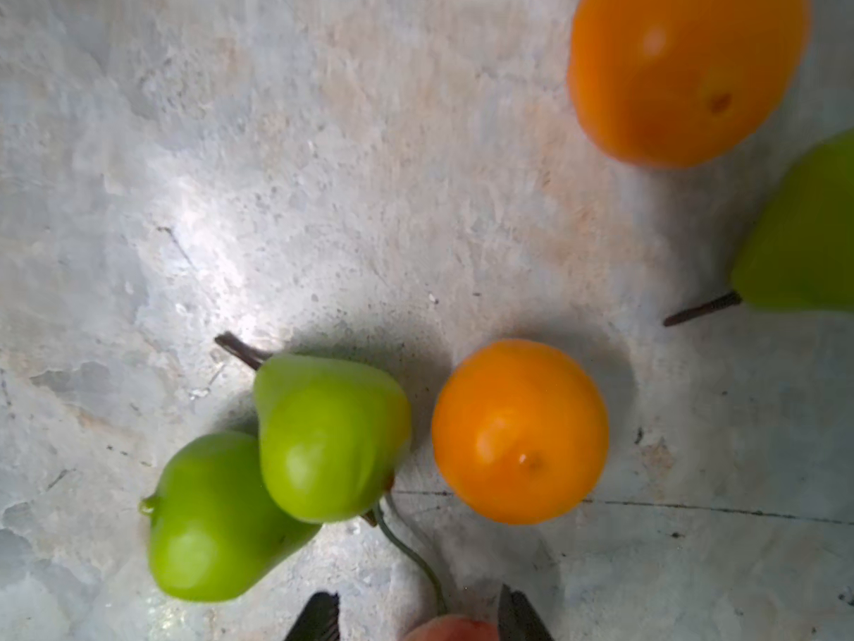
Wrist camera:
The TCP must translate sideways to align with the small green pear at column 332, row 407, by 1.3 centimetres to the left.
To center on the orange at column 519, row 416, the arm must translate right.
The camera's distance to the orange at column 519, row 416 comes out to 7.8 centimetres.
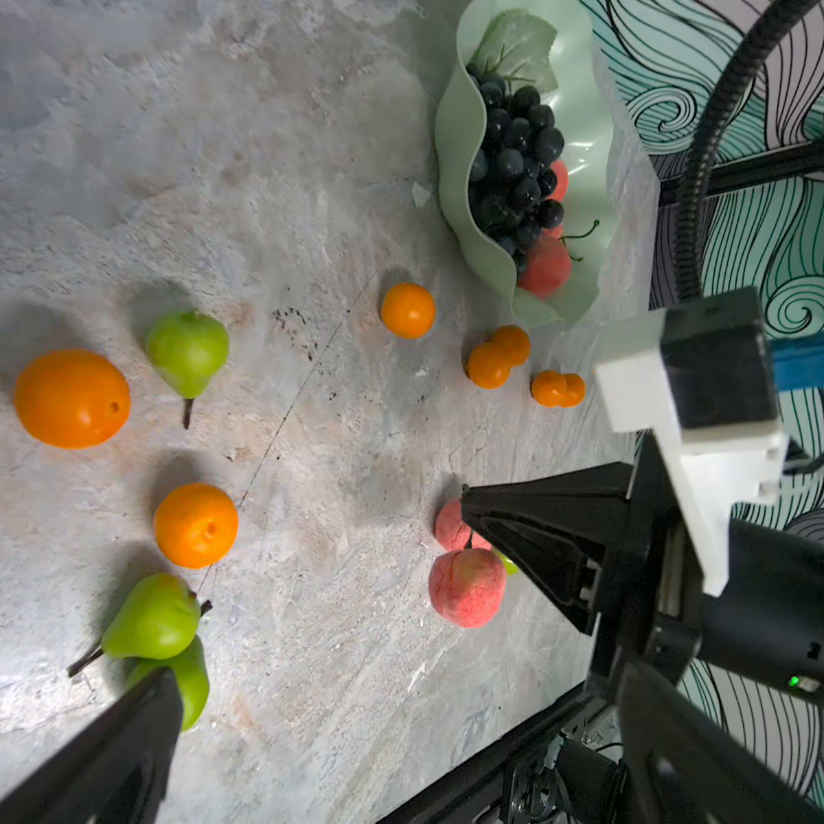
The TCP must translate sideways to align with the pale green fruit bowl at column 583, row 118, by 15.6 centimetres to the right.
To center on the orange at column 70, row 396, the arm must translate left.
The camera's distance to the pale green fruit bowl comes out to 38.3 centimetres.
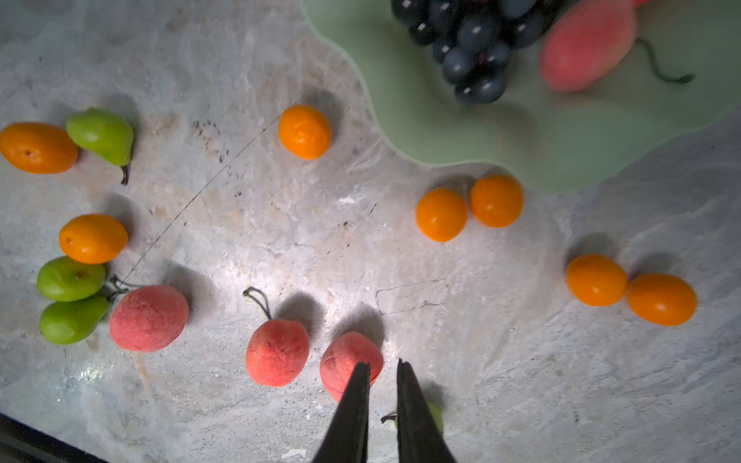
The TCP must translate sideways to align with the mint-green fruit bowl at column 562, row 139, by 9.8 centimetres to the right.
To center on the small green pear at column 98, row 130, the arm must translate left.
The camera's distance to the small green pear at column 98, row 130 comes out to 16.3 centimetres.
